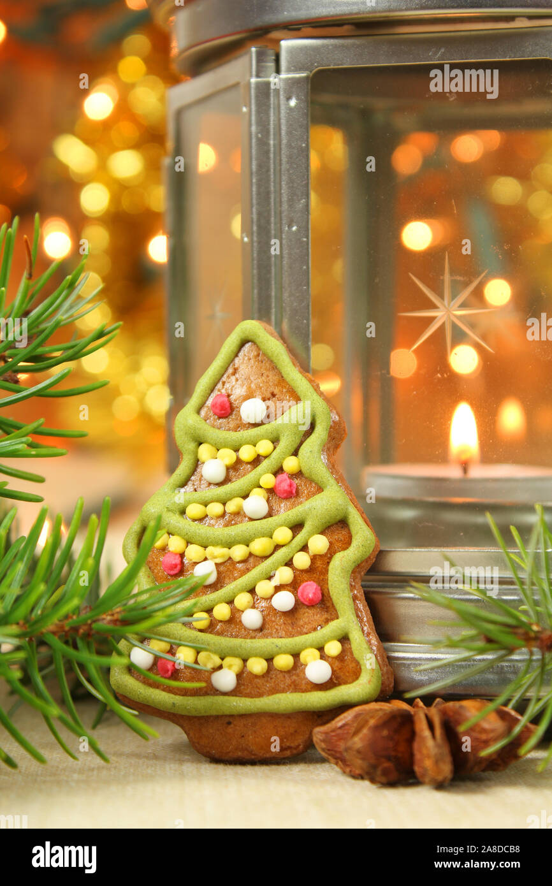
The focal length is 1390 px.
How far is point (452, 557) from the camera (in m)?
0.25
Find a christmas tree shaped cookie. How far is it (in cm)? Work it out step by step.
Pixel: (257, 565)
Opposite edges: (257, 756), (261, 324)
Span in pixels = √((261 - 257)² + (756 - 324)²) = 432 px
Actual span ≈ 7.4 cm
Depth = focal length × actual span / span in pixels = 1390 × 7.4 / 432 = 23.8 cm
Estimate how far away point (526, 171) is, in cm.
25.2
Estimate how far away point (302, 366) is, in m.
0.25
